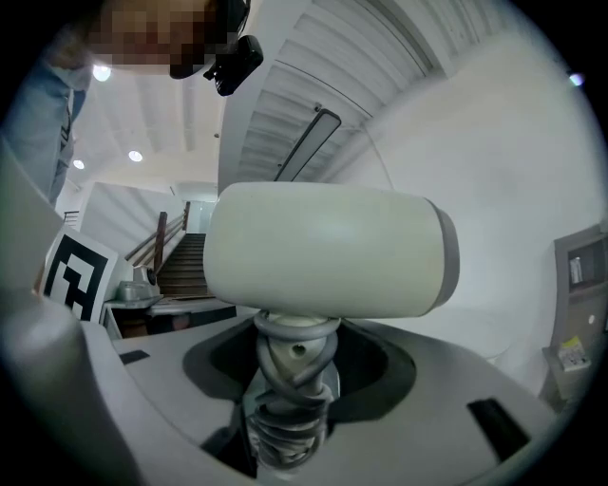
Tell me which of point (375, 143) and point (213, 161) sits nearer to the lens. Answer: point (375, 143)
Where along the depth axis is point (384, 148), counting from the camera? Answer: 1104 millimeters
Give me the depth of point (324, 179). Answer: 1904 millimeters
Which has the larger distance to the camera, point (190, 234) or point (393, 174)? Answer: point (190, 234)
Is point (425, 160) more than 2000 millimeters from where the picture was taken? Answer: no
